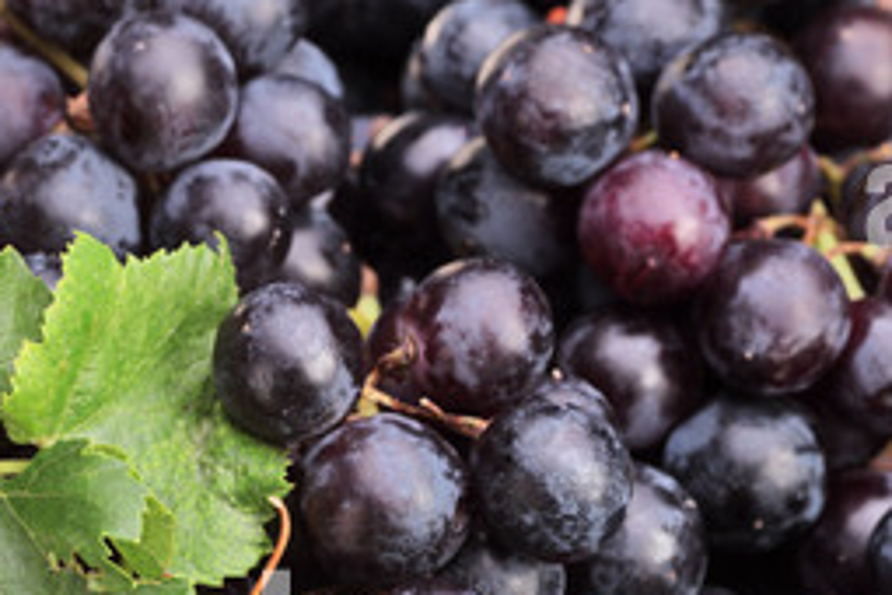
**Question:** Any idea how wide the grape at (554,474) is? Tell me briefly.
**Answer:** I'd say 2.1 cm.

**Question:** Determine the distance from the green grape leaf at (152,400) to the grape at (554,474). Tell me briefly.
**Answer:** My estimate is 5.6 cm.

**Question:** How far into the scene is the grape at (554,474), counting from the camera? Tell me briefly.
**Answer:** Approximately 37.1 cm.

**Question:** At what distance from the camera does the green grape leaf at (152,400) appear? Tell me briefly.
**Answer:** Close to 38.6 cm.

